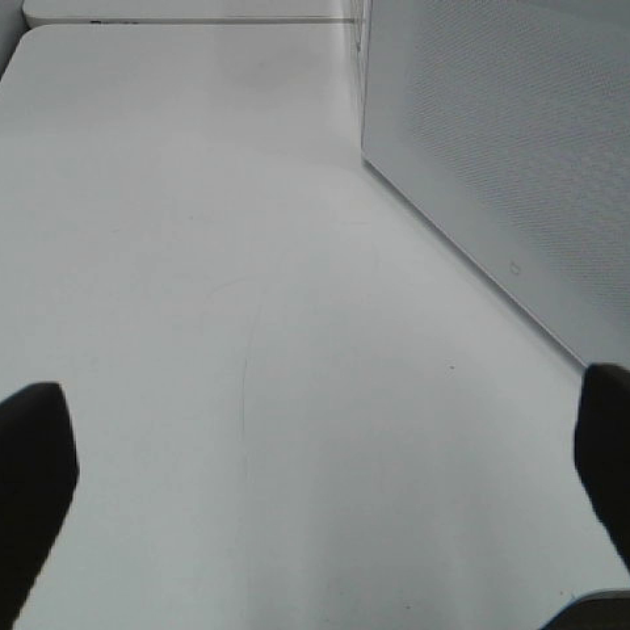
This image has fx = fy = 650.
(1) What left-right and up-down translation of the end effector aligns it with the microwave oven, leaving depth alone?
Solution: right 5 in, then up 0 in
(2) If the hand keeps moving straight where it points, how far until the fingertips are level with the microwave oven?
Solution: 10 in
